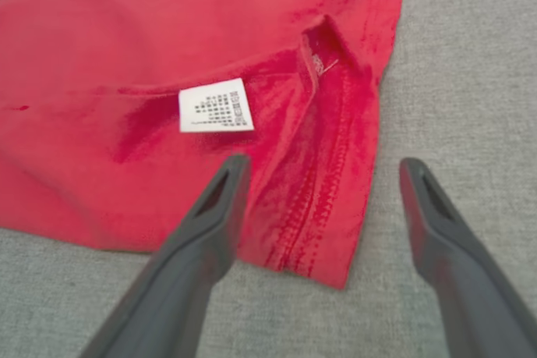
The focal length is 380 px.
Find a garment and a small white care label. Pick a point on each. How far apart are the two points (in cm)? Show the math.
Garment: pixel (37, 147), depth ~ 18.1 cm
Small white care label: pixel (214, 111), depth ~ 15.5 cm
Difference in the image plane ~ 9.5 cm
Depth difference = 18.1 - 15.5 = 2.6 cm
Distance = sqrt(difference in the image plane**2 + depth difference**2) = sqrt(9.5**2 + 2.6**2) = 9.8 cm
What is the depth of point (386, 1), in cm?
20.9
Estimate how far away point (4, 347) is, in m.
0.141
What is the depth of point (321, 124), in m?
0.162
